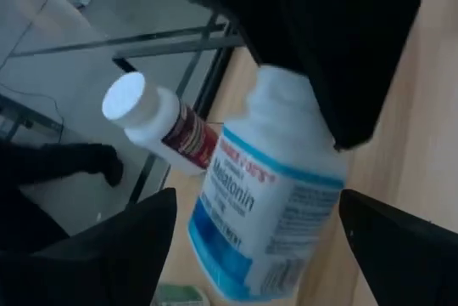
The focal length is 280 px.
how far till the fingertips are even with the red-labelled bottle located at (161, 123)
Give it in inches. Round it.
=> 6 inches
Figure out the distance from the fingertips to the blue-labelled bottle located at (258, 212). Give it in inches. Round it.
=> 1 inch
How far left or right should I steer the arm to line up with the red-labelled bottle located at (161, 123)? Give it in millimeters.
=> 83 millimeters to the left
